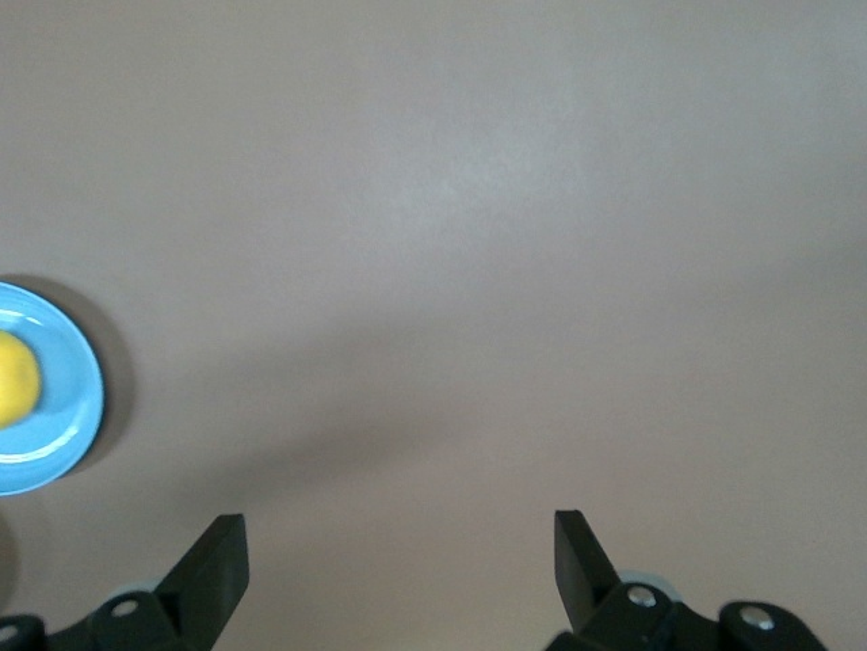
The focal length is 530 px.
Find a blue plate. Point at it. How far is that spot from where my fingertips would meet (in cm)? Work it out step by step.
Where the fingertips would meet: at (402, 518), depth ≈ 16.4 cm
Blue plate: at (73, 408), depth ≈ 48.4 cm
Forward = object depth − fingertip depth = 48.4 − 16.4 = 32.0 cm
Right of the fingertips ≈ -32.8 cm
Down from the fingertips ≈ 1.6 cm
Distance = √(forward² + right² + down²) = √(32.0² + (-32.8)² + 1.6²) = 45.9 cm
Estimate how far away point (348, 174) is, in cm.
48.3
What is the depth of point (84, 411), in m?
0.483
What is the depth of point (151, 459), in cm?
50.7
